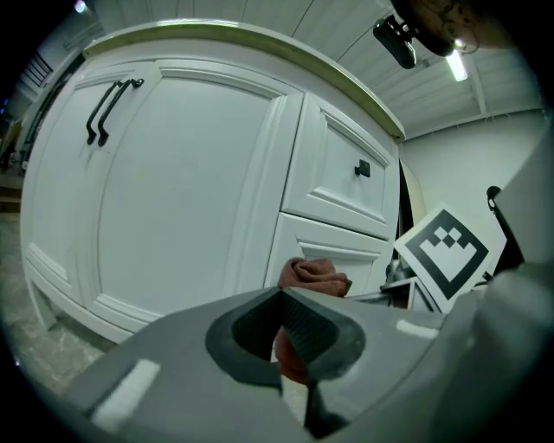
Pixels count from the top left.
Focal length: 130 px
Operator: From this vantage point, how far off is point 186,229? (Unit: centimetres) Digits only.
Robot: 13.3
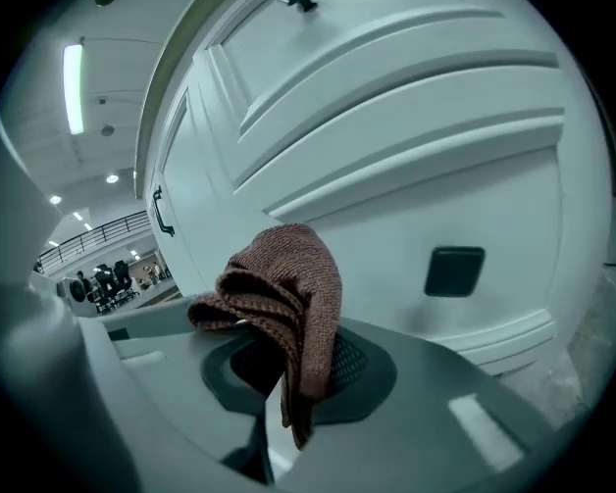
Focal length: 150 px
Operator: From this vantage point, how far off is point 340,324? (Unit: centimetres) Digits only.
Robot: 8.3
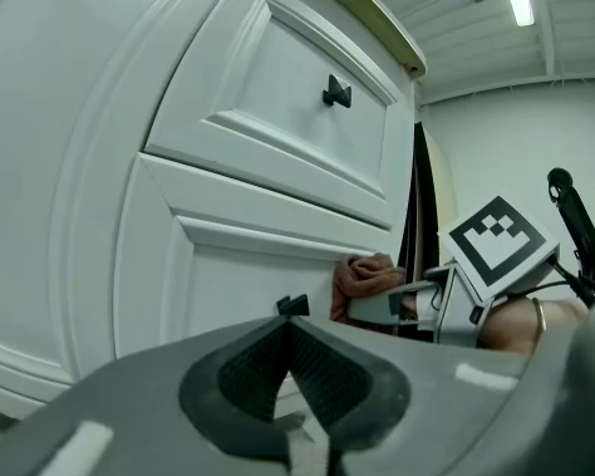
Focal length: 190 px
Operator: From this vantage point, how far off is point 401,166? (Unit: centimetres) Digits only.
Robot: 26.2
